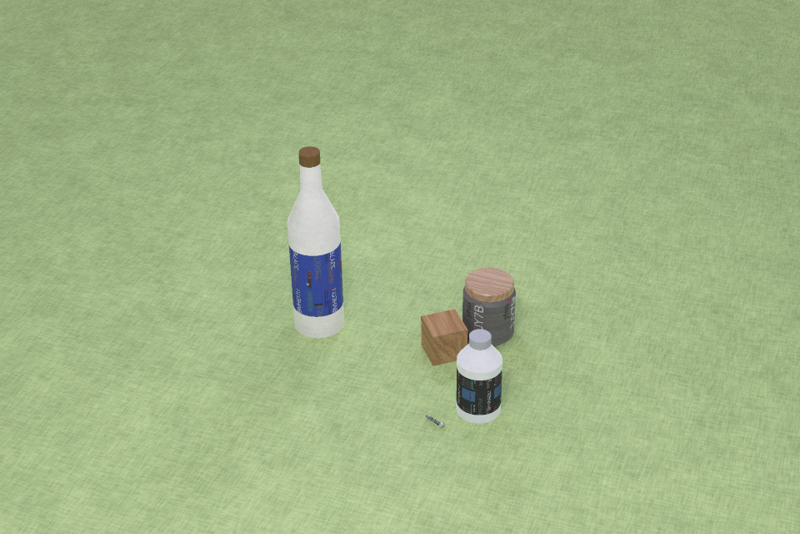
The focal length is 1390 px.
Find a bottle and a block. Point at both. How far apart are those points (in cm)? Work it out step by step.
Bottle: at (479, 379), depth ~ 188.7 cm
Block: at (442, 336), depth ~ 201.2 cm
Gap across the image ~ 6.9 cm
Depth gap = 201.2 - 188.7 = 12.5 cm
Straight-line distance = sqrt(gap across the image**2 + depth gap**2) = sqrt(6.9**2 + 12.5**2) = 14.3 cm
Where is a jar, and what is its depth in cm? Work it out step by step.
Position in the image: (490, 304)
Edge pixels: (462, 307), (514, 307)
Apparent size = 514 - 462 = 52 px
Actual size ~ 7.6 cm
Depth = focal length * actual size / apparent size = 1390 * 7.6 / 52 = 203.2 cm
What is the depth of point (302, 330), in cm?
209.9
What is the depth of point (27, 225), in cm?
236.5
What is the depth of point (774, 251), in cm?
226.8
